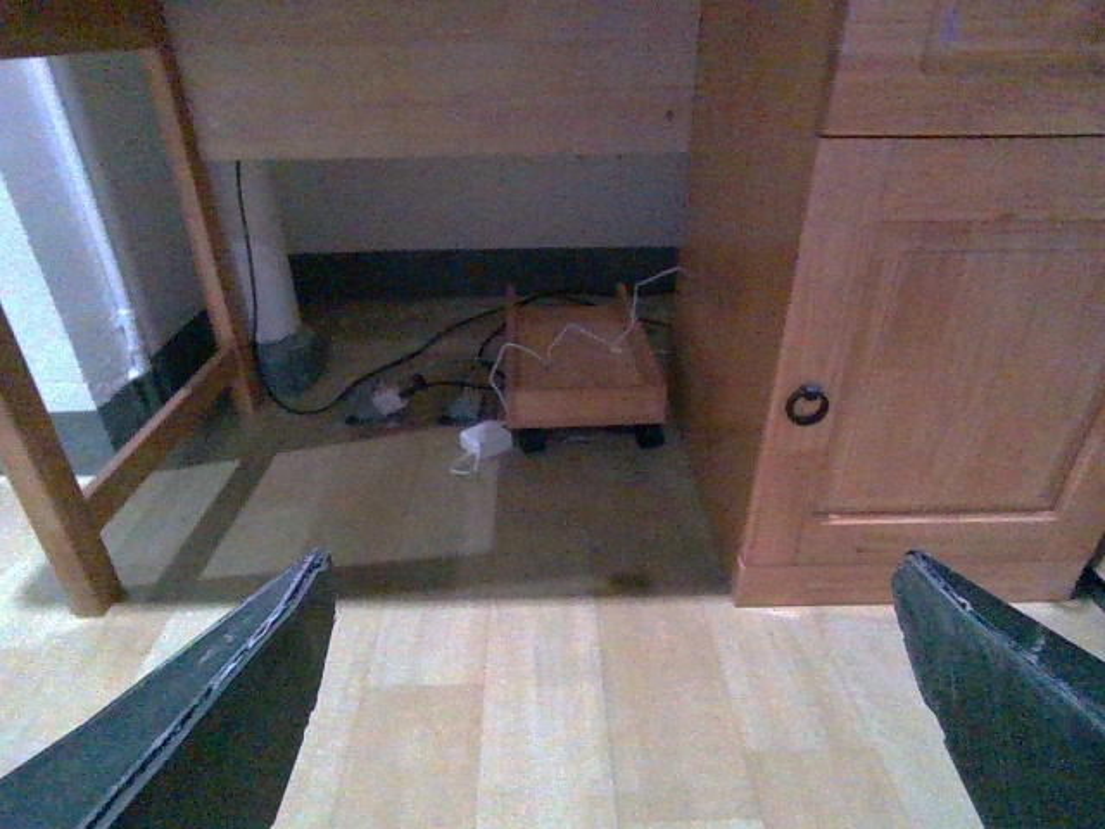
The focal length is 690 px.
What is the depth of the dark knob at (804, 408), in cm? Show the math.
Actual span ≈ 4.3 cm
Opposite edges: (792, 421), (823, 390)
Span in pixels = √((823 - 792)² + (421 - 390)²) = 44 px
Distance = focal length · actual span / span in pixels = 690 · 4.3 / 44 = 67.4 cm
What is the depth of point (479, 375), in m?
1.42
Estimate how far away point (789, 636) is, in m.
0.80
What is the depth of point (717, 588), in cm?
87.1
